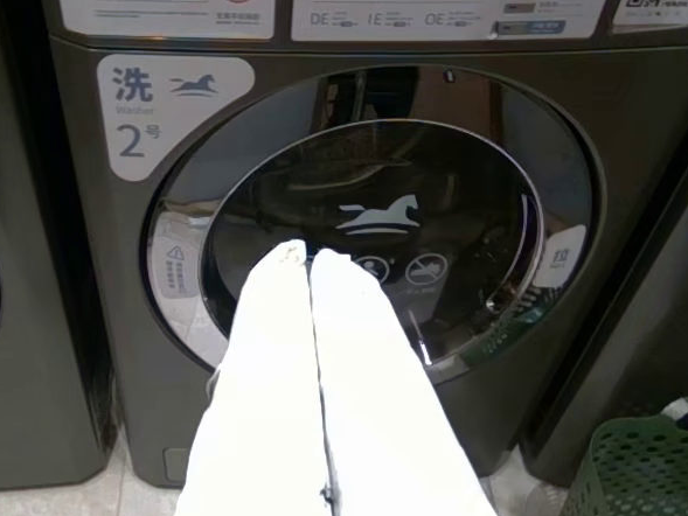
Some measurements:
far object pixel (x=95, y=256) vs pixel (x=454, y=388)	Pixel (x=454, y=388).
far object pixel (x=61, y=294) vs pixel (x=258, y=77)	Pixel (x=61, y=294).
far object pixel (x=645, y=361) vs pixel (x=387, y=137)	Pixel (x=645, y=361).
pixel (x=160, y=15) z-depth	698 millimeters.
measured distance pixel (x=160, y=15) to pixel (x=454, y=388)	705 millimeters.
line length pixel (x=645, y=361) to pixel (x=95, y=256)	791 millimeters.
